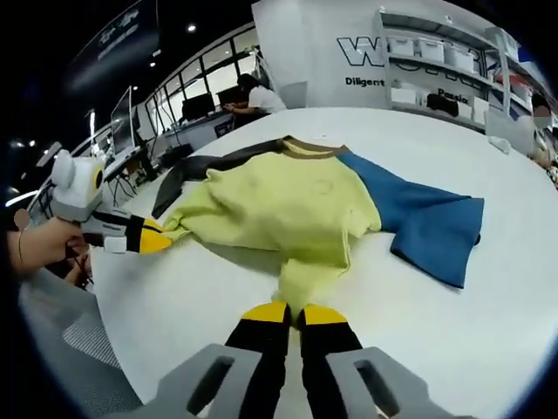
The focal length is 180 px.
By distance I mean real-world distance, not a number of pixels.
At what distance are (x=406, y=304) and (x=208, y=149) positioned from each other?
2.212 feet

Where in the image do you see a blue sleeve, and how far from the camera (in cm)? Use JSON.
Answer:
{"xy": [426, 223], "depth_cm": 15.3}

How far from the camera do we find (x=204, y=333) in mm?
123

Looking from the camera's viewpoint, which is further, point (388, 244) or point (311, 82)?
point (311, 82)

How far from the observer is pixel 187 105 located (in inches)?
79.94

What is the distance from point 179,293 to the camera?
0.156 metres

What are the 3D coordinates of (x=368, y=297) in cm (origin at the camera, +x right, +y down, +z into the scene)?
(6.1, 6.1, 12.5)

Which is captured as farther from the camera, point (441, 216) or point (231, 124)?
point (231, 124)

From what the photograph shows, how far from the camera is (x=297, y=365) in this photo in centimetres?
9.5

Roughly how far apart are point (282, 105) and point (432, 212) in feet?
6.963

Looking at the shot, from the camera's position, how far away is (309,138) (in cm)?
44.0

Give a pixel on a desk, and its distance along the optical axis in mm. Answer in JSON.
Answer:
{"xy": [207, 131], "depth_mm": 1851}

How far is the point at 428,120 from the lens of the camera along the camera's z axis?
574 millimetres

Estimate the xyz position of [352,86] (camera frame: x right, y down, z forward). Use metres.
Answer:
(0.845, -1.777, 1.898)

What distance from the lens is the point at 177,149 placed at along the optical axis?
6.886 ft

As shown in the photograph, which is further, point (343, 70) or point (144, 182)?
point (144, 182)

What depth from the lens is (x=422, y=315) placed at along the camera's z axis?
101 mm

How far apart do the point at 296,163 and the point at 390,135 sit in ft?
0.968

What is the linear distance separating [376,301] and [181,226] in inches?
10.24
